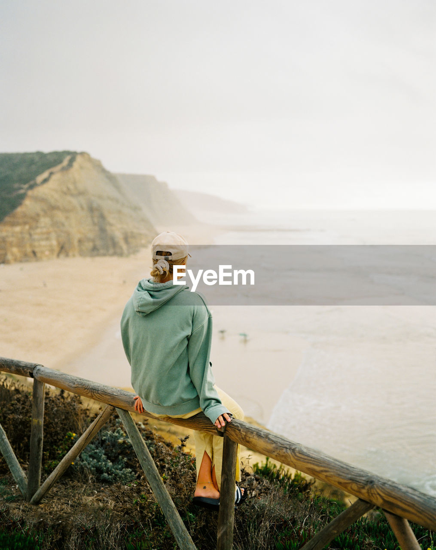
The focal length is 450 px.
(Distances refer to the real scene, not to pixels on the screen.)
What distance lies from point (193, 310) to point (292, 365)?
9102 mm

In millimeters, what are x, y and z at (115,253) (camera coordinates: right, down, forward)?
(-7855, -1667, 34406)

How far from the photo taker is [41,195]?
3419cm

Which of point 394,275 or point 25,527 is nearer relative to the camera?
point 25,527

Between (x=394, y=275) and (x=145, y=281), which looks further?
(x=394, y=275)

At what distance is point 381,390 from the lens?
31.8ft

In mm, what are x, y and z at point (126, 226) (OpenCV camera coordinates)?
(-7720, -4077, 37781)

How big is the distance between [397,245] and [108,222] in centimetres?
3165

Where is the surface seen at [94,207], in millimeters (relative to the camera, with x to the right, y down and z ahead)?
(-10117, -5552, 36750)

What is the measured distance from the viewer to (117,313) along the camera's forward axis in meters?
17.3

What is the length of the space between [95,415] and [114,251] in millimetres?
30590

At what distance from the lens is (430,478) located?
619 cm

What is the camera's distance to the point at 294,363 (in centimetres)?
1093

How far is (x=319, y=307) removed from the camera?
1878 cm

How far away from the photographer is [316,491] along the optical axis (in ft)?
16.0

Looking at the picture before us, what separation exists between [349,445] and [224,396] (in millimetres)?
5656

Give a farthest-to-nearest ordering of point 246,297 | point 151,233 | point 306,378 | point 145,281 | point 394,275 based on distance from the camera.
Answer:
point 151,233 > point 394,275 > point 246,297 > point 306,378 > point 145,281

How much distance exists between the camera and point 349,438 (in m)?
7.41

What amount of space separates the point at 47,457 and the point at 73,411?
2.06ft

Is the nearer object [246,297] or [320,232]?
[246,297]

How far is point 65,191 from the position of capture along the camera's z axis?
119 feet

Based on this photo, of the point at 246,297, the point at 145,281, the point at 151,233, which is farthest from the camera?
the point at 151,233

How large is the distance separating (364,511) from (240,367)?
8897 millimetres
